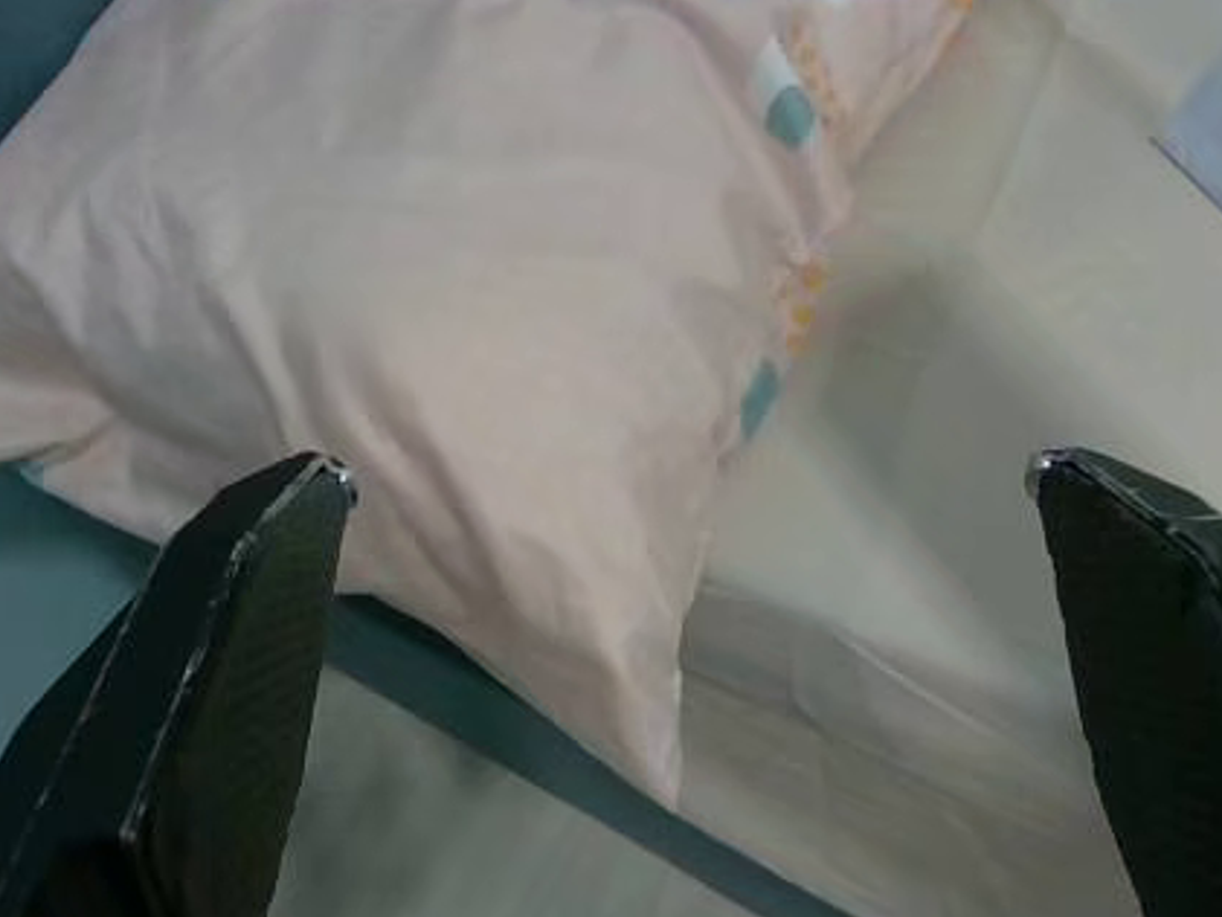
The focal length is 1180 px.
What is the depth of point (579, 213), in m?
0.455
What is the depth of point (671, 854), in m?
0.775
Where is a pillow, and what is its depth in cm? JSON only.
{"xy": [460, 166], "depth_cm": 46.1}
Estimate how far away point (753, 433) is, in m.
0.501
